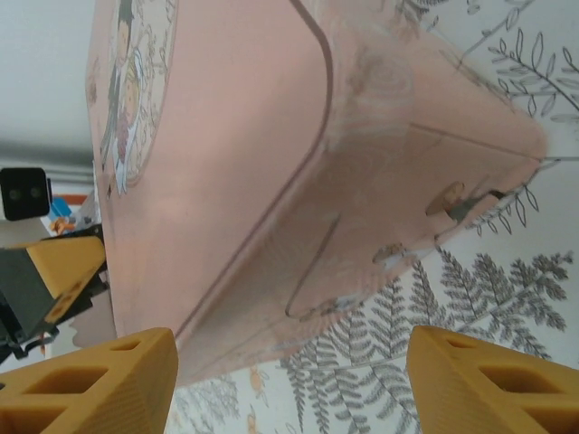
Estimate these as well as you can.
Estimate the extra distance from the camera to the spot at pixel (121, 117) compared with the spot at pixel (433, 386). 9.4 cm.
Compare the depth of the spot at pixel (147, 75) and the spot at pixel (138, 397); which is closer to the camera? The spot at pixel (138, 397).
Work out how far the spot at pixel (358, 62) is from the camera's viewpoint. 5.8 cm.
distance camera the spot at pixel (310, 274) 10.5 cm.
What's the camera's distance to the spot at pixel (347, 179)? 7.0 cm.
